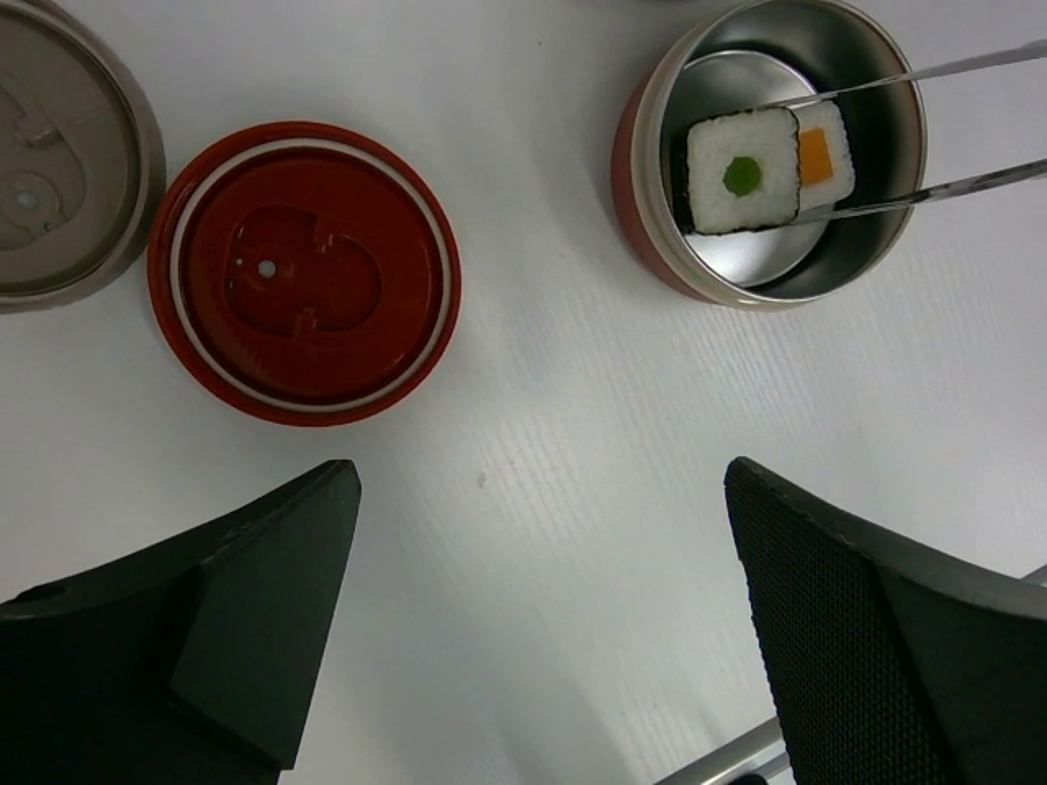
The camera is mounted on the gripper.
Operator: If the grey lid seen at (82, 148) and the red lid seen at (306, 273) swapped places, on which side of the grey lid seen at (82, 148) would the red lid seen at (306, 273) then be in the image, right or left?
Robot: left
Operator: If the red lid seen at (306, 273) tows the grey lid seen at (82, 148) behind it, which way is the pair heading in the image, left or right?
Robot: right
